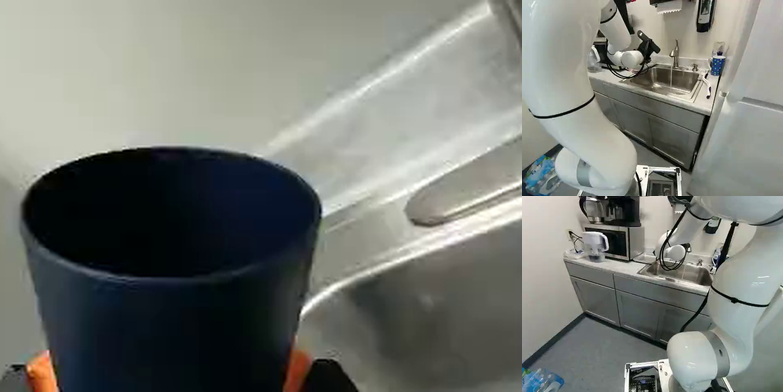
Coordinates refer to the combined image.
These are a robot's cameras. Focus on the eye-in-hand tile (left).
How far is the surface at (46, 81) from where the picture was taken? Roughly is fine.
The surface at (46, 81) sits about 480mm away.

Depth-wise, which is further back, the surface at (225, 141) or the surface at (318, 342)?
The surface at (225, 141) is the more distant one.

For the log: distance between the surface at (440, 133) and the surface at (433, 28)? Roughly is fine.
It comes to 91mm.

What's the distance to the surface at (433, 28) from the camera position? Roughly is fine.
Around 438mm.

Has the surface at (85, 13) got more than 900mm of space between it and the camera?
no

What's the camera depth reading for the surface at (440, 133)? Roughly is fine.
462mm, roughly.

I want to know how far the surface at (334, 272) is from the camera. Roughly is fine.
It's 428mm away.

